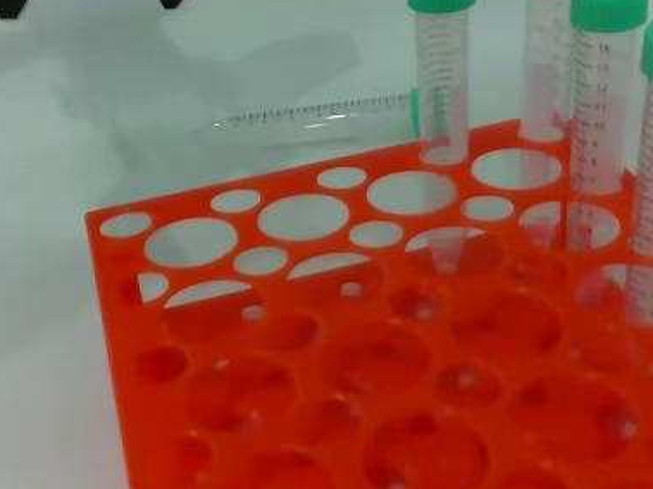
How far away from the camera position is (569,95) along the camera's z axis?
1.123 feet

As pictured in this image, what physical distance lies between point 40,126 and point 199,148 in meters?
0.094

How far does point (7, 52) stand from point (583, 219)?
0.416 m

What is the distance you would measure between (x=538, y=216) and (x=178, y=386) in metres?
0.129

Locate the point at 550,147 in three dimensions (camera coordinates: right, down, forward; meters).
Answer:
(0.075, -0.033, 0.353)

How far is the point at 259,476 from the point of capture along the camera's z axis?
0.266 meters

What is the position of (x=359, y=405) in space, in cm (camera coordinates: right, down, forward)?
(0.8, 4.2, 27.3)

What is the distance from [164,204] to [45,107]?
0.781ft

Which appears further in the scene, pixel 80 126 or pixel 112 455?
pixel 80 126

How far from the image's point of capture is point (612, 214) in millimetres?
323

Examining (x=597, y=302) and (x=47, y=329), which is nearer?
(x=597, y=302)

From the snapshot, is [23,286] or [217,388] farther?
[23,286]

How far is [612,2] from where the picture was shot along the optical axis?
29.4 centimetres

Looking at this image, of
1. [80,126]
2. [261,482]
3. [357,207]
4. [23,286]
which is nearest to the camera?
[261,482]

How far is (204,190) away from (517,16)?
0.317 m

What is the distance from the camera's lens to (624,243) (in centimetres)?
31.1

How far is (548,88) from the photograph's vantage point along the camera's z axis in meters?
0.345

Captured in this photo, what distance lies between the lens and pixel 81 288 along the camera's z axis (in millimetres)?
424

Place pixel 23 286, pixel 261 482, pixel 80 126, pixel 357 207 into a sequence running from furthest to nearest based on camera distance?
pixel 80 126
pixel 23 286
pixel 357 207
pixel 261 482

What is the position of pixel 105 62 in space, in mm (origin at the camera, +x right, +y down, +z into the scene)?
(-128, -106, 602)

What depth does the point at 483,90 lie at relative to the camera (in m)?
0.537

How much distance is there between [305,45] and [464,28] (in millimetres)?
284

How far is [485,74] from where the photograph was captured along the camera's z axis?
55.2 cm
